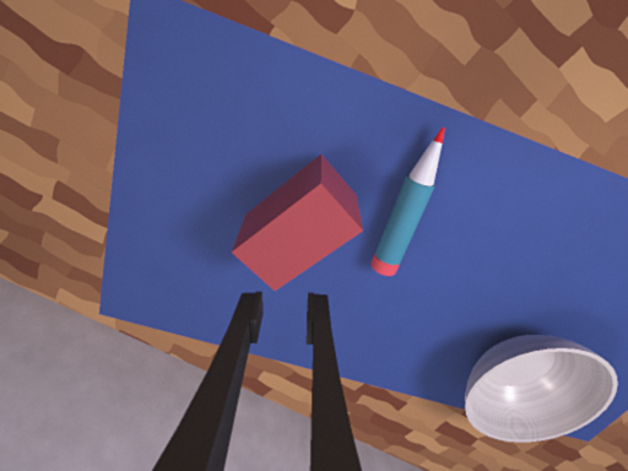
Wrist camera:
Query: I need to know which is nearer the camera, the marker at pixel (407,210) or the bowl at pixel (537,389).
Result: marker
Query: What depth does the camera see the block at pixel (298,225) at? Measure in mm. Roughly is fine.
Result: 203
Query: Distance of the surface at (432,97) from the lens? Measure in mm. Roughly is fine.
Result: 213
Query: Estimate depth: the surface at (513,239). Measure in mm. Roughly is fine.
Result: 257
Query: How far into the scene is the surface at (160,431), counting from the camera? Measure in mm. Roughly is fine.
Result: 602
